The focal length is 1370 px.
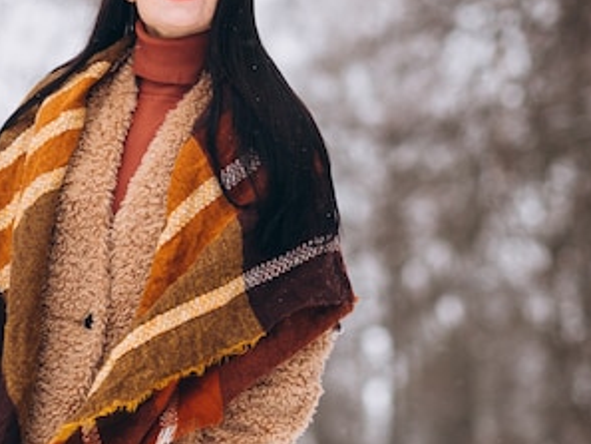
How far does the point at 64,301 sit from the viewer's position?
264 cm

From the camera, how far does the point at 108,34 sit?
9.71ft

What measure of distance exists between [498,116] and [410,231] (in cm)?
282

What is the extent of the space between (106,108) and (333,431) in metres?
30.4

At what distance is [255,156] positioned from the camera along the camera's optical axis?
106 inches

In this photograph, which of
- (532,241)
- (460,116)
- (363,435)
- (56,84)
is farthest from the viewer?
(363,435)

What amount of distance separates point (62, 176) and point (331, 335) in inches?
24.1

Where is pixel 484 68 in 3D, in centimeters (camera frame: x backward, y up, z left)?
(-1217, 135, -166)

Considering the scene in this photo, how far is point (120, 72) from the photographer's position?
9.50 feet

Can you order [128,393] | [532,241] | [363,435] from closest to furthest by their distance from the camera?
[128,393]
[532,241]
[363,435]

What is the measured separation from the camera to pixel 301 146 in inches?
107

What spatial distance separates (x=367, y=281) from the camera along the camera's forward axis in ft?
74.5

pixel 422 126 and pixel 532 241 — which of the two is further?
pixel 532 241

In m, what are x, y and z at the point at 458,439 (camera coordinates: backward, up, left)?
(-31.26, -4.87, -3.66)

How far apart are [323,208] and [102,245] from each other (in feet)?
1.43

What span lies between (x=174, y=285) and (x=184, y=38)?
586 millimetres

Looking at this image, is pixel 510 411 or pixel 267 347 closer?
pixel 267 347

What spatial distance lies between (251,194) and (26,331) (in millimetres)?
503

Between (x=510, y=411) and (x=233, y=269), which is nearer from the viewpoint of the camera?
(x=233, y=269)

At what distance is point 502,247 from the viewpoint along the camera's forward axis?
2092 cm

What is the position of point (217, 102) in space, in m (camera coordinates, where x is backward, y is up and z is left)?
(-2.73, 0.24, 0.16)

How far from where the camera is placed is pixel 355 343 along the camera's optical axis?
1005 inches

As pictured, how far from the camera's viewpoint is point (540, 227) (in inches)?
696
